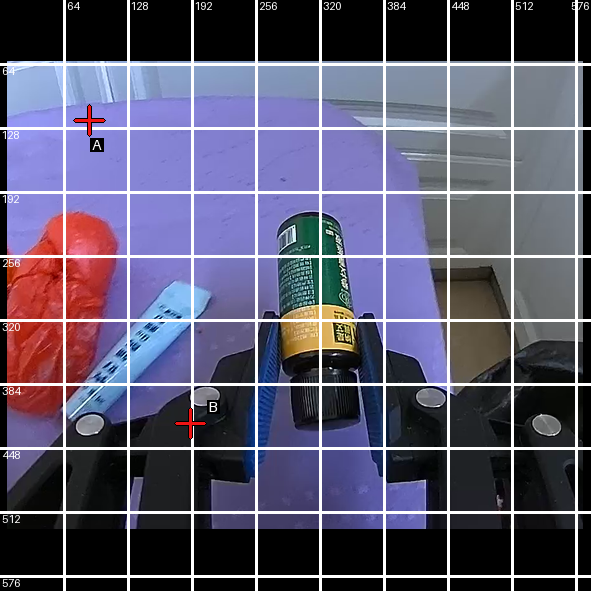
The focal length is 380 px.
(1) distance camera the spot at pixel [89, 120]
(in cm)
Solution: 29.9 cm
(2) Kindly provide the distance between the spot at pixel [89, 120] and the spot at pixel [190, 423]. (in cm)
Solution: 34.1 cm
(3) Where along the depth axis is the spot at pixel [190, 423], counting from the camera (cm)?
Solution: 7.6 cm
